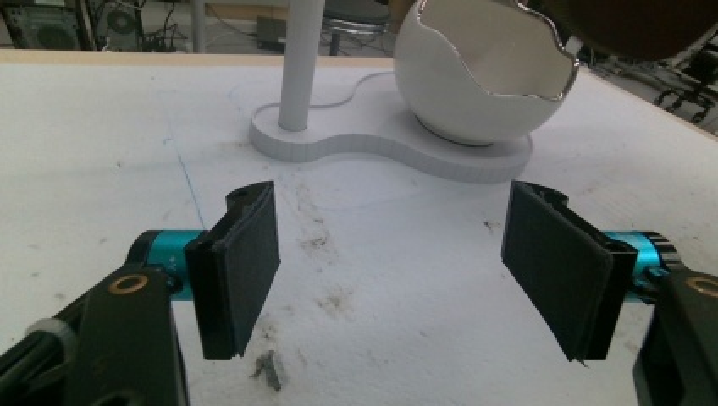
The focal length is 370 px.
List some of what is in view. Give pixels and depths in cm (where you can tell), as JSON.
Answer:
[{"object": "bowl", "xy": [481, 80]}, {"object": "small grey crumb", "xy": [273, 366], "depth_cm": 14.5}, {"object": "upright post", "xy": [300, 58], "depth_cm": 22.6}]

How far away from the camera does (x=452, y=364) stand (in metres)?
0.164

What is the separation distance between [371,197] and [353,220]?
28mm

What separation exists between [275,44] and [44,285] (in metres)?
2.150

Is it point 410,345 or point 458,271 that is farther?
point 458,271

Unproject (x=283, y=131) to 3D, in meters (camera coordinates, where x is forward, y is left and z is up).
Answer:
(0.252, 0.051, 0.048)

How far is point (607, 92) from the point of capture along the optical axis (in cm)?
56.3

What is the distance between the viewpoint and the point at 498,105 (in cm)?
24.2

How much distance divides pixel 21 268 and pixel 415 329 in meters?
0.173

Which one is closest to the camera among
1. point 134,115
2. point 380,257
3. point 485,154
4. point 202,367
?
point 202,367

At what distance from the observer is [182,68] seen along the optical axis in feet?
1.042

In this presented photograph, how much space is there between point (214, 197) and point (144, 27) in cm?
202.2

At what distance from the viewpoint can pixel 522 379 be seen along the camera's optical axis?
0.166 meters

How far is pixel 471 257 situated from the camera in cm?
21.9

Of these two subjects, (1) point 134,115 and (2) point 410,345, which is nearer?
(2) point 410,345

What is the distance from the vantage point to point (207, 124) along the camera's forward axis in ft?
0.857

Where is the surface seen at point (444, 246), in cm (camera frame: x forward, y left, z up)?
(22.1, -5.2, -2.7)

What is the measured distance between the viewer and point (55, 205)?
18.0 cm
